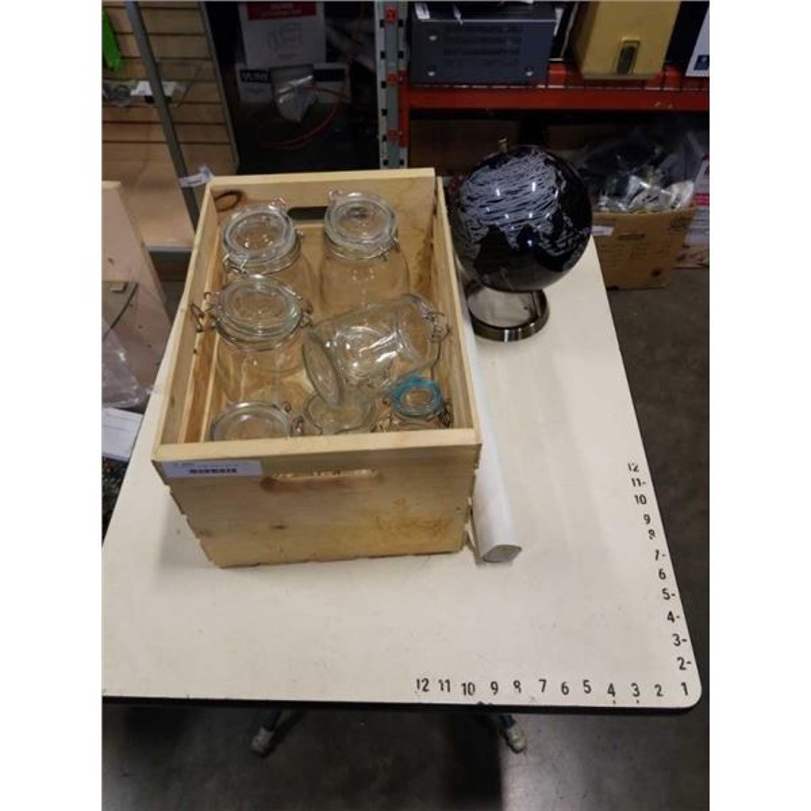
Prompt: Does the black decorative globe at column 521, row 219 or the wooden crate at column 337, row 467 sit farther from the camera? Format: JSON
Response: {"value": "black decorative globe"}

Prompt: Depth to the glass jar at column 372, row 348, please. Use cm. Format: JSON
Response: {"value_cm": 120.7}

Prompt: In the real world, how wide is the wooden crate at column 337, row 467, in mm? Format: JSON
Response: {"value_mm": 366}

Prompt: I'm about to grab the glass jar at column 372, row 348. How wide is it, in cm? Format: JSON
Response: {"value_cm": 11.2}

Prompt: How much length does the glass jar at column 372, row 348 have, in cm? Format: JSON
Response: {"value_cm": 19.8}

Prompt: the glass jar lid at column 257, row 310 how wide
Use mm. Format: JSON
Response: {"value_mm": 111}

